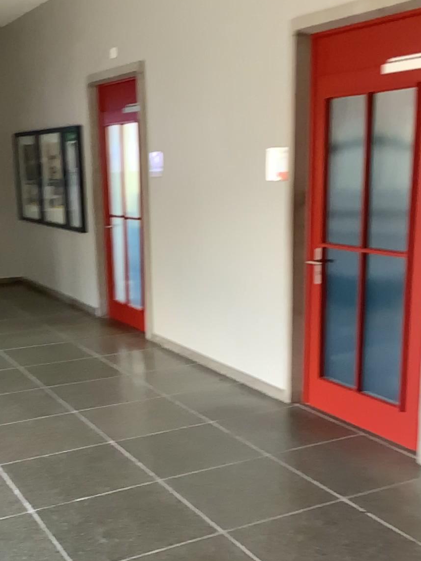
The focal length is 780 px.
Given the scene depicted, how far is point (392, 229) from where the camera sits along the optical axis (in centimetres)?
456

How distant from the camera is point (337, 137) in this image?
4785 millimetres

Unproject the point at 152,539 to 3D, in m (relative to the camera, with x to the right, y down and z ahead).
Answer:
(-0.26, 1.14, 3.38)

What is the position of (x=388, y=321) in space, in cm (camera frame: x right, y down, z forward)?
(105, 24, 460)

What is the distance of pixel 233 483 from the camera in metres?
3.98

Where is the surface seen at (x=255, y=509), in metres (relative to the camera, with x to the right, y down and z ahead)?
(0.22, 1.09, 3.67)

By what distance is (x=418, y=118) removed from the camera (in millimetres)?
4199

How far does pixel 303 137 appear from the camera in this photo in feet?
16.0

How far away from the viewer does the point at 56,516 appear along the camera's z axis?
3603 mm

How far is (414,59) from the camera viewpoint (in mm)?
4249

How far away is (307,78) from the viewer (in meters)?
4.81

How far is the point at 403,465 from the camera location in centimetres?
417
